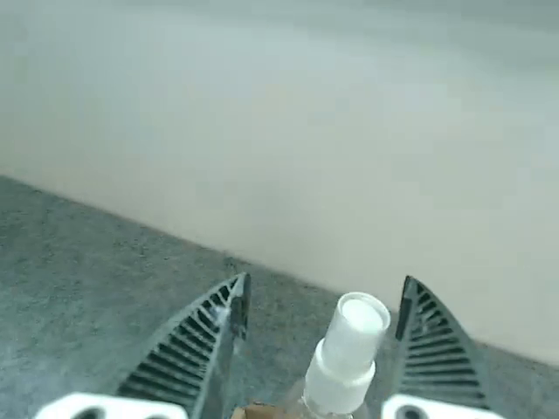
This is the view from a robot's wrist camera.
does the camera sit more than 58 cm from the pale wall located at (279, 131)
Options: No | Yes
No

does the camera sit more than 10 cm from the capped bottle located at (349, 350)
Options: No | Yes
Yes

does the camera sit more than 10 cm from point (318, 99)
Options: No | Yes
Yes

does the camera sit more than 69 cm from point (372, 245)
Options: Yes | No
No

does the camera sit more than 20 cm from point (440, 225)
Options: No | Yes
Yes

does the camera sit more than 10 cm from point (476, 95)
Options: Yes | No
Yes

